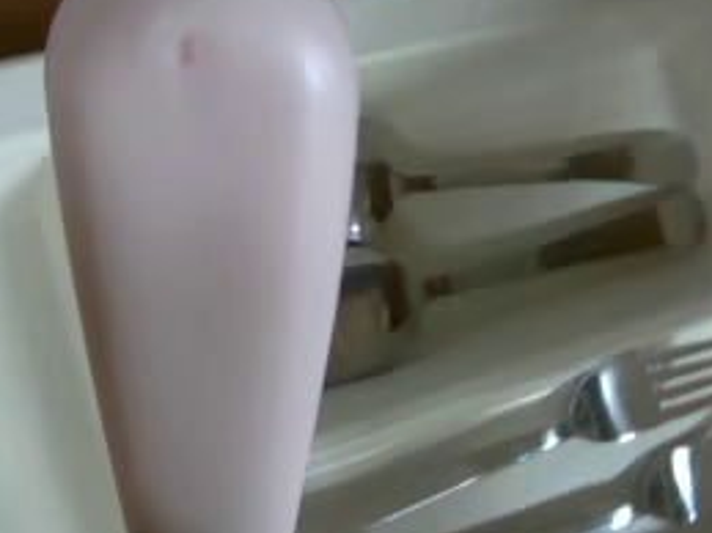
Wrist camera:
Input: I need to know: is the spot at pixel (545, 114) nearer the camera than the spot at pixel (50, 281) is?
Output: No
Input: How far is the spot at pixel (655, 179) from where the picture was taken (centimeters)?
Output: 33.3
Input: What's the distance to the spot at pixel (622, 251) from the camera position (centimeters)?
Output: 31.8
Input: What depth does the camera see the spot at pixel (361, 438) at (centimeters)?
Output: 28.4
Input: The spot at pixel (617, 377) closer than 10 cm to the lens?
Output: No
